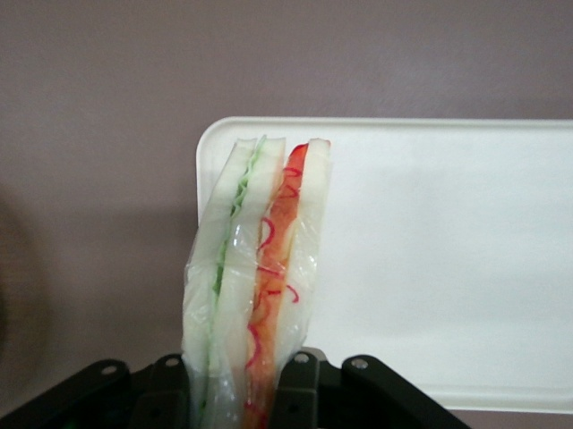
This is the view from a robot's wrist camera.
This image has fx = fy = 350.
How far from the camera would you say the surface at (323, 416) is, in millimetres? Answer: Approx. 83 millimetres.
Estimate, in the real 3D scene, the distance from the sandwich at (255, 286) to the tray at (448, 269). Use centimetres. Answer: Approx. 24.6 centimetres.
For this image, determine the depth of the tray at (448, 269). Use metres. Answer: Approx. 0.316 metres.
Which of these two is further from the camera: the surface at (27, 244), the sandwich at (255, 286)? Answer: The surface at (27, 244).
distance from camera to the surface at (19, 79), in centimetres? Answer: Approx. 30.5 centimetres.
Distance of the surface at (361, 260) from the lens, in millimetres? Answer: Approx. 317 millimetres.
